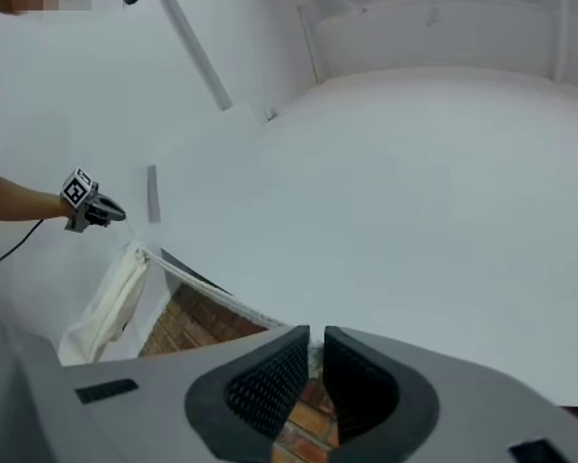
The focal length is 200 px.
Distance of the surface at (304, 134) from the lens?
0.791 m
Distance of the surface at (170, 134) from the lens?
0.794 m
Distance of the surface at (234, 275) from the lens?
0.455 m
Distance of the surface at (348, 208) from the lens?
0.427 m
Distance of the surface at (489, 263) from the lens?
0.215 m
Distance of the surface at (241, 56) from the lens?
0.884 m
